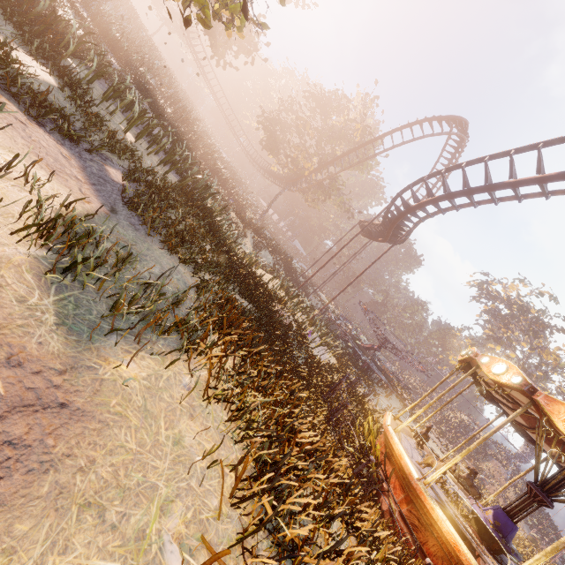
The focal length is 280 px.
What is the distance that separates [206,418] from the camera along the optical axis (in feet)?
9.48

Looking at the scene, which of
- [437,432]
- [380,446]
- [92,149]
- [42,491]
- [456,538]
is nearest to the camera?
[42,491]

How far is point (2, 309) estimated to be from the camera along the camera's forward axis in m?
2.05

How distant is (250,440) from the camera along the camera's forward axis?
9.62ft

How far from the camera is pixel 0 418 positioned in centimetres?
159

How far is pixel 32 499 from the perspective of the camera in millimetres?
1445

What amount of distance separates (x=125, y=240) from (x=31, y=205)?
1.27 meters

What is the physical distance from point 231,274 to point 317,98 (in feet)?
107

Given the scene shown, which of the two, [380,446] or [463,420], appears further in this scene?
[463,420]

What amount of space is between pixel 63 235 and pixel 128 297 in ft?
3.32

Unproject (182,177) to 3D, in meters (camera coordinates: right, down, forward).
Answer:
(-4.42, -4.61, 12.45)

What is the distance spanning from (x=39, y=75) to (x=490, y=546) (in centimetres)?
1605

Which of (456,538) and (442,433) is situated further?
(442,433)

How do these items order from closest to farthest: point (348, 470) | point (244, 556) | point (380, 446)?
point (244, 556), point (348, 470), point (380, 446)

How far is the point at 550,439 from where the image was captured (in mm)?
9648

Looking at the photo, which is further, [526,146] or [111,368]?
[526,146]

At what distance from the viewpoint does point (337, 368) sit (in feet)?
52.1

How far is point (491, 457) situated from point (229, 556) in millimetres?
55990

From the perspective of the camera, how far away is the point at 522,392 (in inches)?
269

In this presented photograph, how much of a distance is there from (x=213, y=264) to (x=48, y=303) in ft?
18.2

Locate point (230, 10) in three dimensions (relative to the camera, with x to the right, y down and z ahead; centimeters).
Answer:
(-65, -341, 354)

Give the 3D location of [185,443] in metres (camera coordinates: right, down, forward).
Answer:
(-0.84, 1.40, 2.46)

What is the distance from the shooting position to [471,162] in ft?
43.2
